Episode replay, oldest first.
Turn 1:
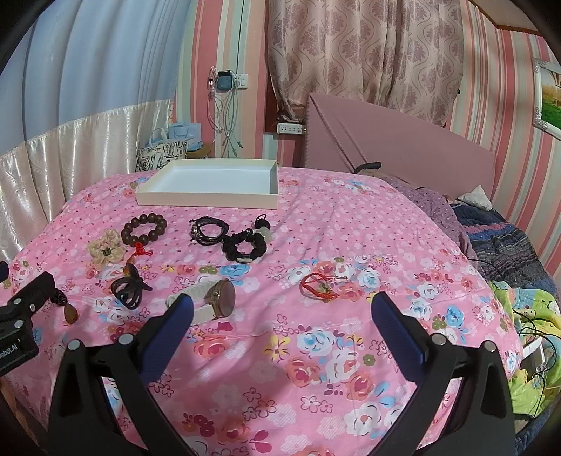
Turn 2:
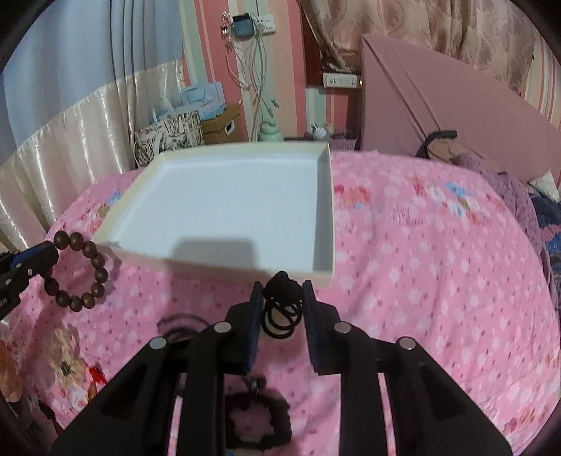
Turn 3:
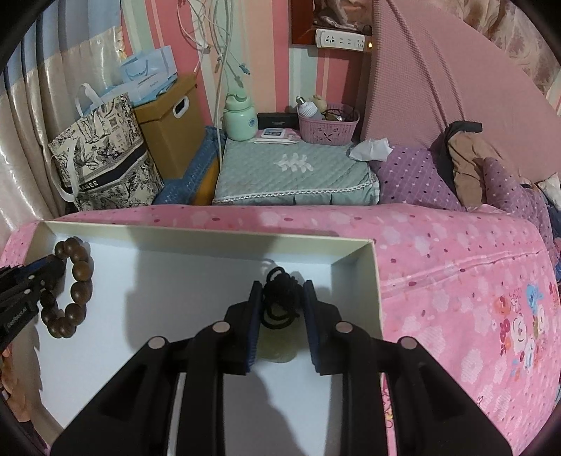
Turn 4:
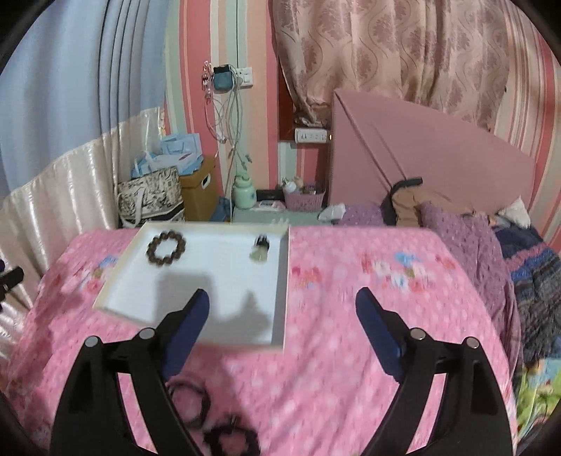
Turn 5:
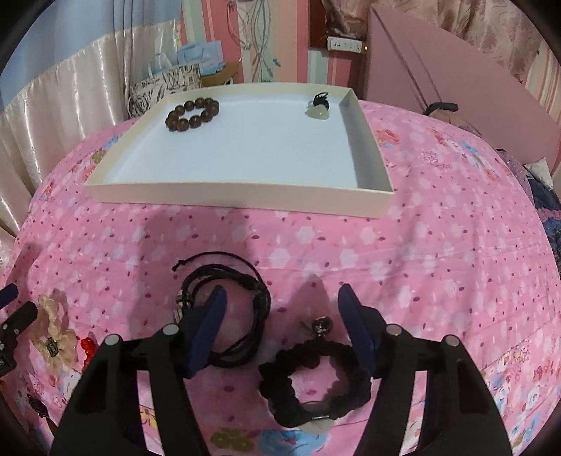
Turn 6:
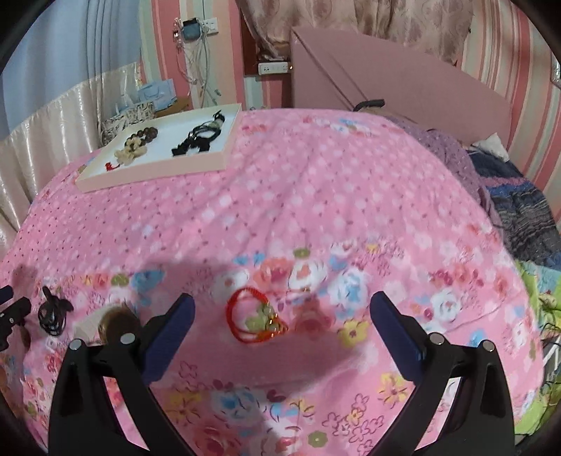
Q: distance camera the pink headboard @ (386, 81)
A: 82.6 centimeters
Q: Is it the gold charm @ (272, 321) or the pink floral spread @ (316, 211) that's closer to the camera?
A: The gold charm
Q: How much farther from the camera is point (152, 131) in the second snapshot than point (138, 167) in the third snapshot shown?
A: 13.4 centimeters
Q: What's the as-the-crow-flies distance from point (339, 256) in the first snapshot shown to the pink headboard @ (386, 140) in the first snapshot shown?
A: 114.6 centimeters
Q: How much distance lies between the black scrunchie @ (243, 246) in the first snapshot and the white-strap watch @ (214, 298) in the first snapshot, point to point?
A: 13.7 centimeters
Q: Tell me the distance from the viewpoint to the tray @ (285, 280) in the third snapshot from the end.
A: 33.2 centimeters
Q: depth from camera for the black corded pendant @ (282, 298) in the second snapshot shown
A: 11.3 centimeters
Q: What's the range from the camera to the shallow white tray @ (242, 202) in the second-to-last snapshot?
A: 18.1 centimeters
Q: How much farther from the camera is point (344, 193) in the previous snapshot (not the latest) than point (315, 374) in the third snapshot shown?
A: 5.3 centimeters
